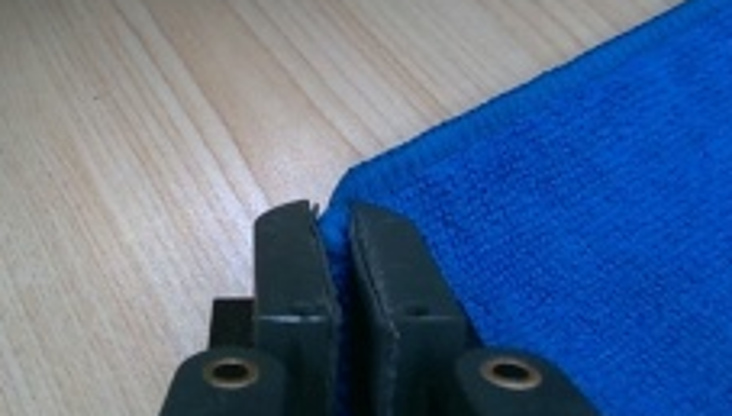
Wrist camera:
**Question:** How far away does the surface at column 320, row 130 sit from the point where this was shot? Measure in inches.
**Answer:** 5.8 in

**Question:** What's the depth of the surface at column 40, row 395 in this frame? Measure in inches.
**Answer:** 4.5 in

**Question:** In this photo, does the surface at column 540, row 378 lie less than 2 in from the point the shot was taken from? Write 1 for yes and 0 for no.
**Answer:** 0

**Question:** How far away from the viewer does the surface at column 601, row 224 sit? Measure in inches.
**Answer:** 4.4 in

